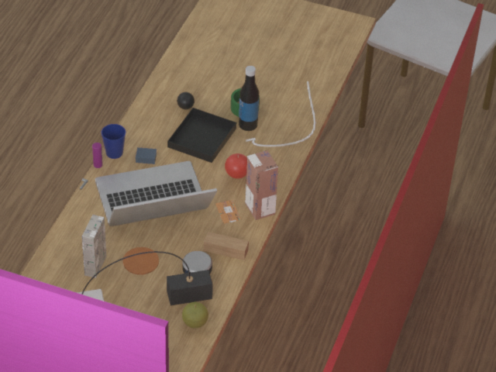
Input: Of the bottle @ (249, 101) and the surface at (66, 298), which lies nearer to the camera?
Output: the surface at (66, 298)
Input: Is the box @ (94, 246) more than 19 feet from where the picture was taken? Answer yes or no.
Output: no
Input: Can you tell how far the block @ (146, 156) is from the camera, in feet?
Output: about 14.5 feet
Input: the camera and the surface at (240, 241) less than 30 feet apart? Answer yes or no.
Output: yes
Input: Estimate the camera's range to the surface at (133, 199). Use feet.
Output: about 14.1 feet
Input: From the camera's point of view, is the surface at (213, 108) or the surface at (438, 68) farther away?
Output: the surface at (438, 68)
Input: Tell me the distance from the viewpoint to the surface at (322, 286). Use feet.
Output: about 17.2 feet
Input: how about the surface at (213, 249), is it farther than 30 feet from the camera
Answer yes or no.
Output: no
